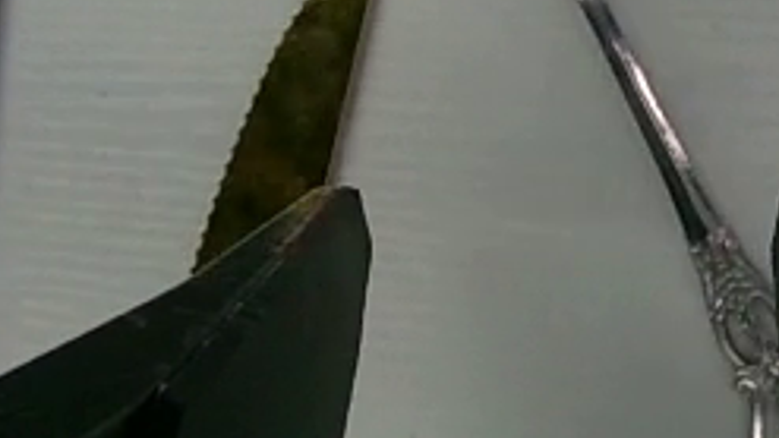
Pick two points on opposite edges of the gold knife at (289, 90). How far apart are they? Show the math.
Actual span ≈ 1.4 cm
Opposite edges: (259, 79), (342, 111)
Span in pixels = √((342 − 259)² + (111 − 79)²) = 89 px
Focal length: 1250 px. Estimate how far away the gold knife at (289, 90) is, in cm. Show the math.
Distance = focal length × actual span / span in pixels = 1250 × 1.4 / 89 = 19.7 cm
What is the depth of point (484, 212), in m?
0.202
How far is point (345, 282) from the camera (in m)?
0.137
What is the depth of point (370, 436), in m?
0.203
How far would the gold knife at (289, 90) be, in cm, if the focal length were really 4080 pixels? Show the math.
Distance = focal length × actual span / span in pixels = 4080 × 1.4 / 89 = 64.2 cm
